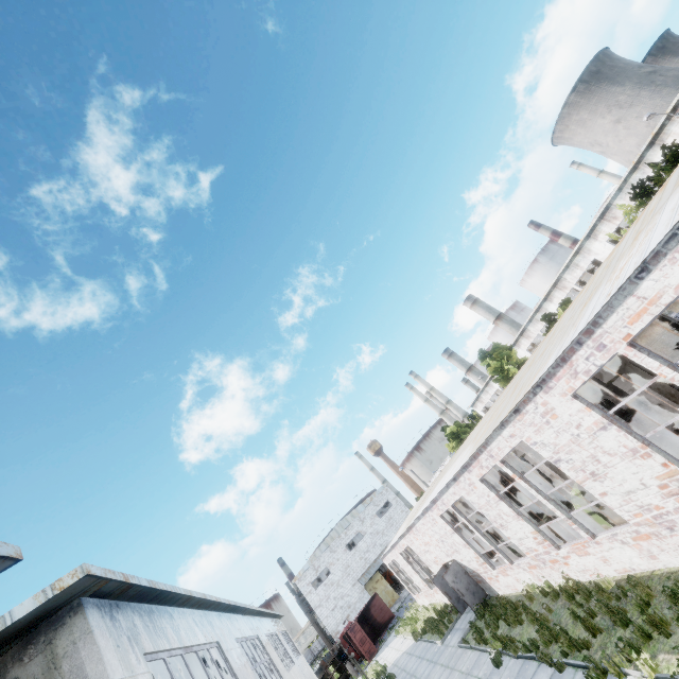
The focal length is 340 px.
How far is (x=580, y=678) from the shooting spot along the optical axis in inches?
333

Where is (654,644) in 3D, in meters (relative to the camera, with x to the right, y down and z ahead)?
(6.84, 6.63, 7.38)

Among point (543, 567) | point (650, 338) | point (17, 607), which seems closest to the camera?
point (17, 607)

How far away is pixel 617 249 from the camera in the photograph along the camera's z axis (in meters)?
9.77

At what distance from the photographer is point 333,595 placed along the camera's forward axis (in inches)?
1778

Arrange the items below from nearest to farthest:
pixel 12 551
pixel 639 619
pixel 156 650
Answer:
1. pixel 12 551
2. pixel 156 650
3. pixel 639 619

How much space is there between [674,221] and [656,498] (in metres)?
6.50

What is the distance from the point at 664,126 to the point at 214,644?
144 ft

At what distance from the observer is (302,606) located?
161 feet

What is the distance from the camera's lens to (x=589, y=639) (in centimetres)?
921

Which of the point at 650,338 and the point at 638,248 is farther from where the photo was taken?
the point at 650,338

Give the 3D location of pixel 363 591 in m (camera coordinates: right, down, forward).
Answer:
(3.20, 33.82, 45.56)

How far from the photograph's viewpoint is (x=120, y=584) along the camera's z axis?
232 inches

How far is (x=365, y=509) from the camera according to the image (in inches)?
2050

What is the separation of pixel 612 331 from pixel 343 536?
52.0 metres

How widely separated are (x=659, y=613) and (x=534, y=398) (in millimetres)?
5391

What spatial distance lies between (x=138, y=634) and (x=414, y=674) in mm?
20379

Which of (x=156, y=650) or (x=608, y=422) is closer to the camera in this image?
(x=156, y=650)

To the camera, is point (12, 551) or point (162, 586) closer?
point (12, 551)

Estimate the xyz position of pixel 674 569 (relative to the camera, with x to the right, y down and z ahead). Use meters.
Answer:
(8.32, 5.71, 8.44)

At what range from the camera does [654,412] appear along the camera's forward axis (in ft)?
52.7

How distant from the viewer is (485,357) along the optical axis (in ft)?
106

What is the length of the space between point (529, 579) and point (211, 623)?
12357 mm
